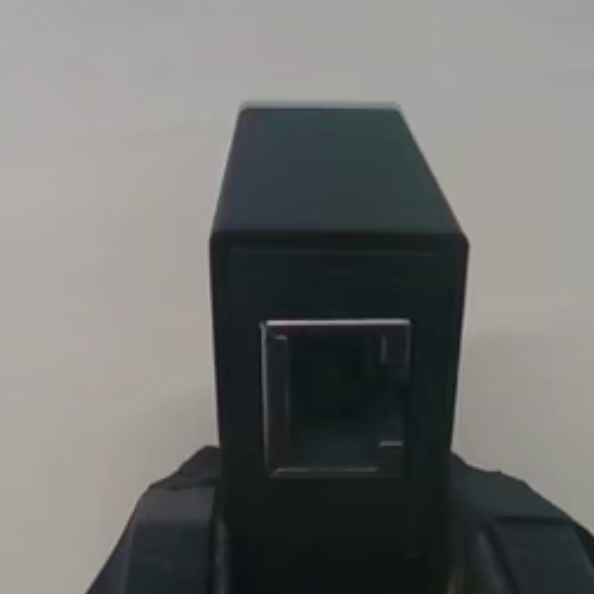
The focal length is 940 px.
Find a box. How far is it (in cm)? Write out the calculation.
Position in the image: (338, 286)
Endpoints: (220, 436), (451, 436)
Apparent size = 451 - 220 = 231 px
Real size ≈ 2.0 cm
Distance = focal length × real size / apparent size = 940 × 2.0 / 231 = 8.1 cm
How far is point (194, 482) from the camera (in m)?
0.088
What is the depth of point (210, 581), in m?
0.071
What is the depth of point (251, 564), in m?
0.083
